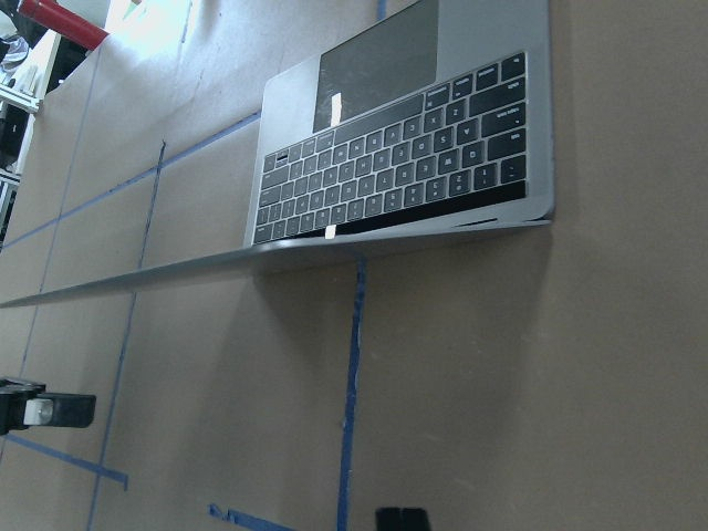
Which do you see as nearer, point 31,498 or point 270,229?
point 270,229

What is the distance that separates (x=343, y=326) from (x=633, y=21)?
276 millimetres

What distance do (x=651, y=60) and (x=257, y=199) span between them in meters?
0.352

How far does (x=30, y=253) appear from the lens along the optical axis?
106.9 cm

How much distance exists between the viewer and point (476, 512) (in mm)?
289

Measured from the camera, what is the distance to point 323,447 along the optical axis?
0.380 metres

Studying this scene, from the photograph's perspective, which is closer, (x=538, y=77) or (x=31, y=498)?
(x=538, y=77)

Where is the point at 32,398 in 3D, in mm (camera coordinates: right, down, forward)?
(-281, 118, 445)

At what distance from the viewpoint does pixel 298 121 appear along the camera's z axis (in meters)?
0.499

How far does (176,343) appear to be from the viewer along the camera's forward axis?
1.857 feet

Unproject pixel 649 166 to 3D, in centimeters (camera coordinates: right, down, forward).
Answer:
(15.8, -5.2, 27.2)

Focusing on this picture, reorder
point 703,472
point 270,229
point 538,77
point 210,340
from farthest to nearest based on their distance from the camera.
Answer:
1. point 210,340
2. point 270,229
3. point 538,77
4. point 703,472

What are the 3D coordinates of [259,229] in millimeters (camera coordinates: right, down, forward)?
(-92, -33, 495)

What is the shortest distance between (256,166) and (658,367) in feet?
1.334

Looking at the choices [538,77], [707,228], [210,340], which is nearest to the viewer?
[707,228]

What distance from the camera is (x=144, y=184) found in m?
0.743

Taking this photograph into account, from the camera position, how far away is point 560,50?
32.7 centimetres

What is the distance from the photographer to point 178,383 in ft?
1.775

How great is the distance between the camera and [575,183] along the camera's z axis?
11.74 inches

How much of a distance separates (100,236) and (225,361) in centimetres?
44.5

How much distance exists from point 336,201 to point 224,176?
0.706 ft

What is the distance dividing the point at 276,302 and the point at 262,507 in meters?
0.169
